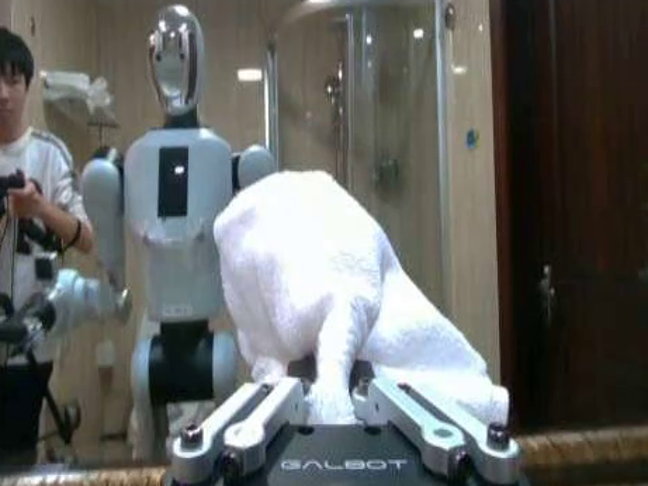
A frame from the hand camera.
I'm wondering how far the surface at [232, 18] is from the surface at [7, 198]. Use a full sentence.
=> distance from the surface at [7, 198] to the surface at [232, 18] is roughly 1.78 m
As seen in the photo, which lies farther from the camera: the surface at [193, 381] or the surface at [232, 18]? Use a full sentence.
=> When the surface at [193, 381] and the surface at [232, 18] are compared by camera distance, the farther is the surface at [232, 18].
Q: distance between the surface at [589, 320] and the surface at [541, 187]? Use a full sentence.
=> The actual distance between the surface at [589, 320] and the surface at [541, 187] is close to 0.39 m.
